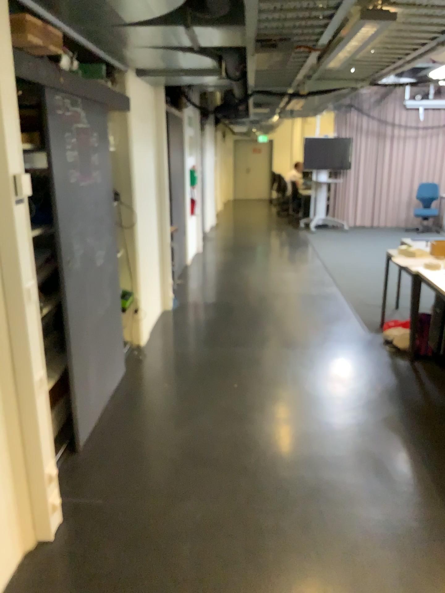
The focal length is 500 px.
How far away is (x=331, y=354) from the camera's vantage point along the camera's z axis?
4.07 m

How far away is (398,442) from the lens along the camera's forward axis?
283 centimetres

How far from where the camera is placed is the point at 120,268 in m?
4.02

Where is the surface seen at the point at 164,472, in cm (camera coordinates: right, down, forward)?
(-30, 95, 258)

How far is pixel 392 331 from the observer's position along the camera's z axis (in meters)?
4.04

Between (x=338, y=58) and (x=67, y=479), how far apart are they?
8.60ft

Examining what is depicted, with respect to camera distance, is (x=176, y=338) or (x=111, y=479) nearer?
(x=111, y=479)

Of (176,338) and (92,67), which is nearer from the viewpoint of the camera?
(92,67)

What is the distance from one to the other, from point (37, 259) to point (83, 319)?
0.43 m

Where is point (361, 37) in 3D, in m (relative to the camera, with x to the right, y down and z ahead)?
(0.64, -1.16, 2.28)

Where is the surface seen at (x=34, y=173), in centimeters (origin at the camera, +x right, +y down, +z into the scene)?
(-91, -56, 242)

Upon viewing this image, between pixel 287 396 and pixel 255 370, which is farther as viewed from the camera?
pixel 255 370

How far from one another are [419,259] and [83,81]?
8.89ft

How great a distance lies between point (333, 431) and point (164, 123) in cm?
325

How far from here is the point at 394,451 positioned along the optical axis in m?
2.74

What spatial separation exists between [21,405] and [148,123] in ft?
9.37

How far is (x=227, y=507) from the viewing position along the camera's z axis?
7.64 feet

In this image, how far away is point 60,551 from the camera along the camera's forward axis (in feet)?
6.80

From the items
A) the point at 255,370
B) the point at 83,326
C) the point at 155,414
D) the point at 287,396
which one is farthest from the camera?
the point at 255,370

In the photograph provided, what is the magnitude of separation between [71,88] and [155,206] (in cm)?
199

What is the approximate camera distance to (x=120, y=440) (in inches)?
113

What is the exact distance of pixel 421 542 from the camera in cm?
212

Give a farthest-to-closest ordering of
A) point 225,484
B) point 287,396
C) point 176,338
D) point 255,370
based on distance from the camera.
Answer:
point 176,338
point 255,370
point 287,396
point 225,484
